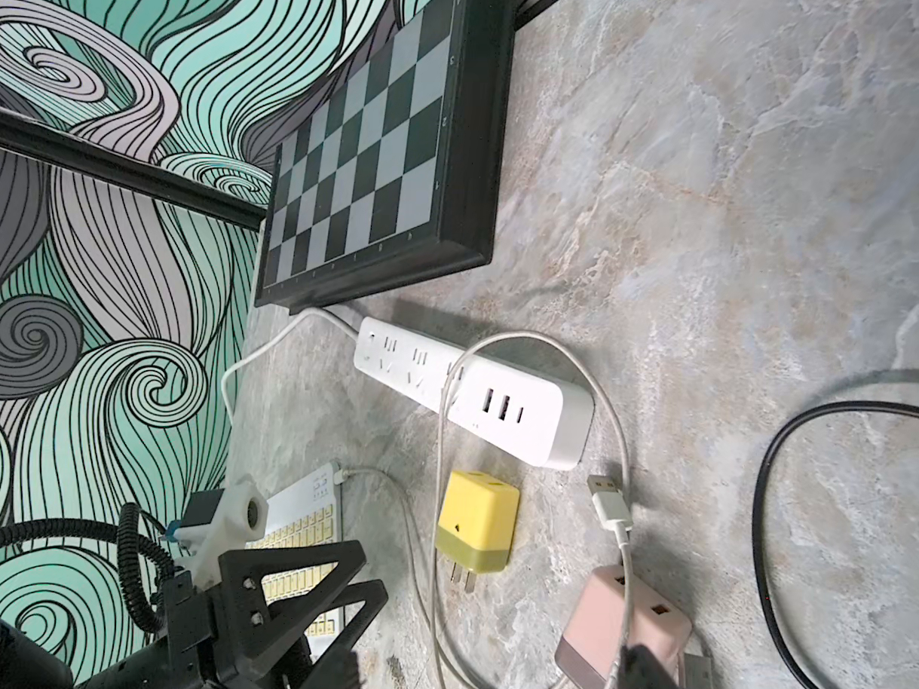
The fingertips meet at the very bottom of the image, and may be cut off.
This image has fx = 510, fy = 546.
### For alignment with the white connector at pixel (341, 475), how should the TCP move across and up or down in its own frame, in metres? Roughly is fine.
left 0.12 m, then down 0.18 m

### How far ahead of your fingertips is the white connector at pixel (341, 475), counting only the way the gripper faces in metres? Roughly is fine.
roughly 0.30 m

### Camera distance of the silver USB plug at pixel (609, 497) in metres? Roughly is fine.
roughly 0.22 m

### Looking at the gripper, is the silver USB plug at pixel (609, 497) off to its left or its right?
right

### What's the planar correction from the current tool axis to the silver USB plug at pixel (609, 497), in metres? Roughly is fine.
right 0.05 m, then down 0.05 m

